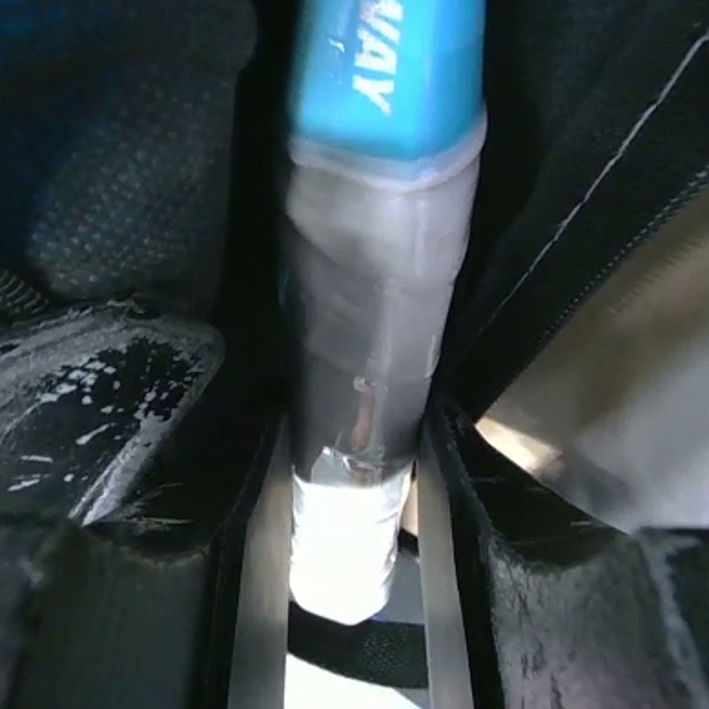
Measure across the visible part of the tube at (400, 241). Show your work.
Physical size: about 2.4 cm
Endpoints: (287, 239), (466, 243)
Size in pixels = sqrt((466 - 287)^2 + (243 - 239)^2) = 179 px
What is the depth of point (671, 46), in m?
0.07
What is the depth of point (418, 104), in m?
0.08
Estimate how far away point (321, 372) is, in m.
0.11
